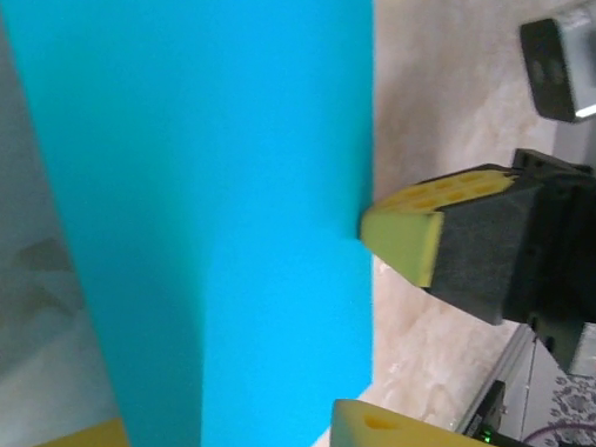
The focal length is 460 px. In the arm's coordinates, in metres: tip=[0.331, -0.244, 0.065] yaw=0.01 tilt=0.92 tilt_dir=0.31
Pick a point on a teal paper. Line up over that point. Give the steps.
Teal paper: pixel (201, 94)
Where the gripper would land: (122, 354)
Error right in the image ≈ 0.028 m
Error up in the image ≈ 0.068 m
Image right, in the arm's axes = (cos(yaw), sin(yaw)) = (cos(0.01), sin(0.01)) = (1.000, 0.010)
Image up, in the arm's axes = (-sin(yaw), cos(yaw)) = (-0.010, 1.000)
Move = error right * image right + error up * image up = 0.028 * (1.000, 0.010) + 0.068 * (-0.010, 1.000) = (0.027, 0.068) m
Target = tip + move = (0.331, -0.244) + (0.027, 0.068) = (0.358, -0.176) m
Length of the move = sqrt(0.027^2 + 0.068^2) = 0.073 m
Lined up before the move (within 0.02 m)? 0.073 >= 0.02, so no
